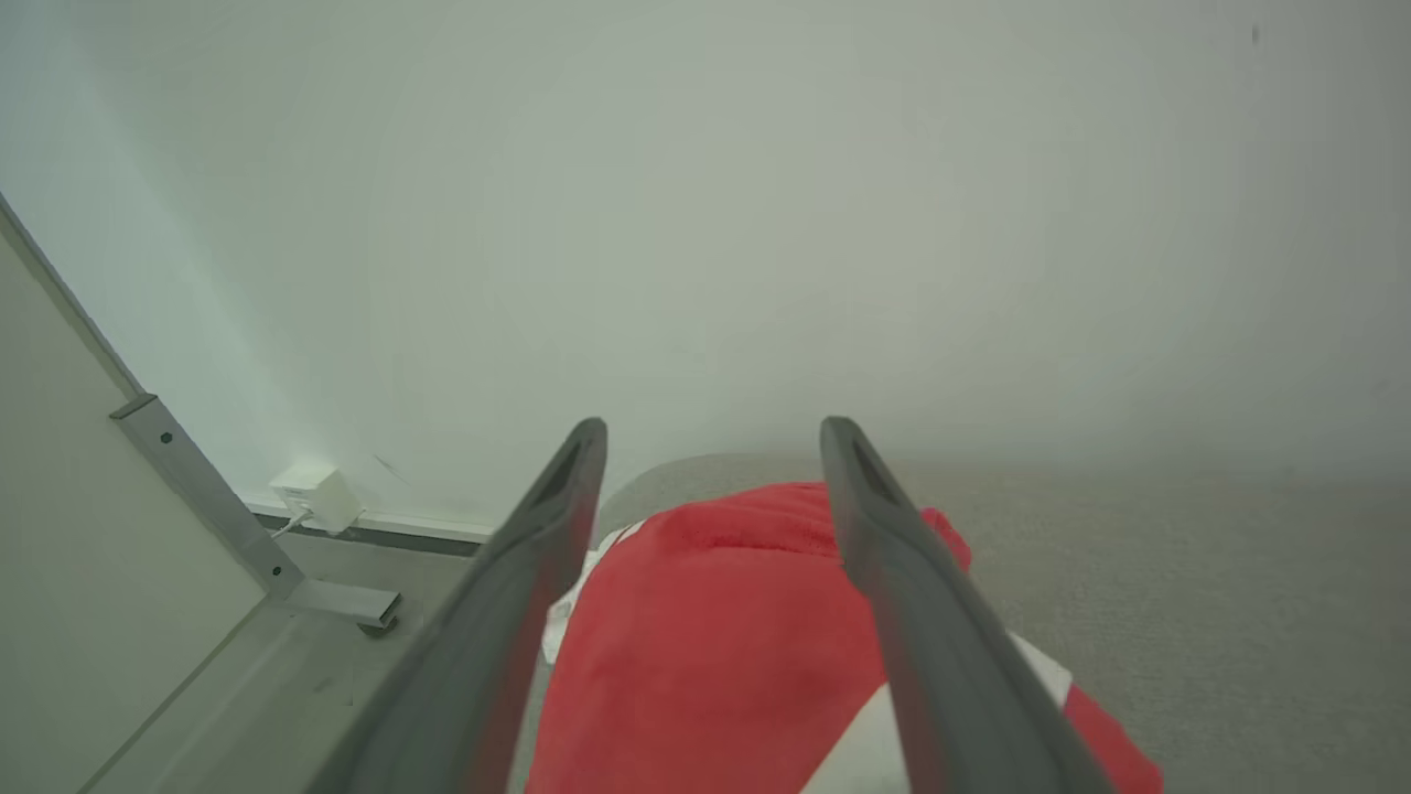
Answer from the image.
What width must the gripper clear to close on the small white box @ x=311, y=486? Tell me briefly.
Probably around 11.5 cm.
